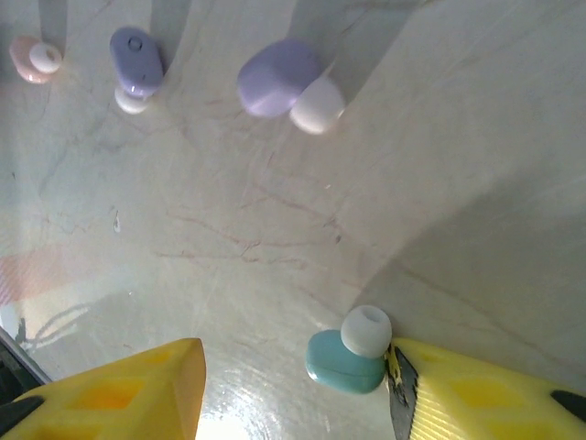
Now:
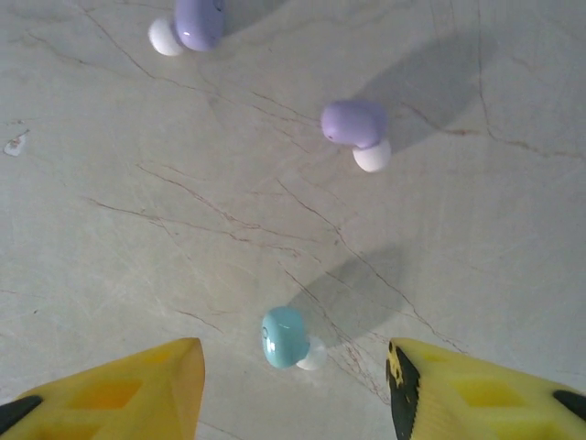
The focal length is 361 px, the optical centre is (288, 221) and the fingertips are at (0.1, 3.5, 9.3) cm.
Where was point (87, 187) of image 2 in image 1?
[152, 243]
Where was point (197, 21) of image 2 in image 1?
[125, 74]
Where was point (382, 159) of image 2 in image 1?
[321, 108]
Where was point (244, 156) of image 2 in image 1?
[222, 171]
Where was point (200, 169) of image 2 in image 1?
[200, 199]
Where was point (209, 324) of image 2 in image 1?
[260, 354]
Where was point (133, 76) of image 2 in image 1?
[140, 141]
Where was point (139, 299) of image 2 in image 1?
[208, 332]
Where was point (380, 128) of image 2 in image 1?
[289, 73]
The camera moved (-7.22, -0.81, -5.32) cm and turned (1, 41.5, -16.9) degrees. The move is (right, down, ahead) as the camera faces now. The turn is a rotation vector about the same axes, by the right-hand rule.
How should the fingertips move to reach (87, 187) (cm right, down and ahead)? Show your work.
Same point in image 1: (152, 243)
Lens distortion: small
With the camera's turn undone = (152, 243) rotated by (-1, -41.5, 16.9) degrees = (-391, 127)
Shift in x = -391 - 87 = -478 px
Pixels from centre = -391 - 288 = -679 px
Depth = (focal length × move right - pixels from centre × move ahead) / shift = (361 × (-7.22) - (-679) × (-5.32)) / (-478) = (-2606.42 - 3612.28) / (-478) = -6218.7 / (-478) = 13.0 cm
Right of the camera = (x - centre x) × depth / focal length = (87 - 288) × 13.0 / 361 = -7.2 cm
Down from the camera = (y - centre y) × depth / focal length = (187 - 221) × 13.0 / 361 = -1.2 cm
Offset = (right, down, depth) - fingertips = (-7.2, -1.2, 13.0) - (0.1, 3.5, 9.3) = (-7.3, -4.7, 3.7) cm
Between the fingers? no
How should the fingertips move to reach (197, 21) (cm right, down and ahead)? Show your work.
Same point in image 1: (125, 74)
Lens distortion: small
With the camera's turn undone = (125, 74) rotated by (-1, -41.5, 16.9) degrees = (-334, -207)
Shift in x = -334 - 197 = -531 px
Pixels from centre = -334 - 288 = -622 px
Depth = (focal length × move right - pixels from centre × move ahead) / shift = (361 × (-7.22) - (-622) × (-5.32)) / (-531) = (-2606.42 - 3309.04) / (-531) = -5915.46 / (-531) = 11.1 cm
Right of the camera = (x - centre x) × depth / focal length = (197 - 288) × 11.1 / 361 = -2.8 cm
Down from the camera = (y - centre y) × depth / focal length = (21 - 221) × 11.1 / 361 = -6.1 cm
Offset = (right, down, depth) - fingertips = (-2.8, -6.1, 11.1) - (0.1, 3.5, 9.3) = (-2.9, -9.6, 1.8) cm
Between the fingers? no
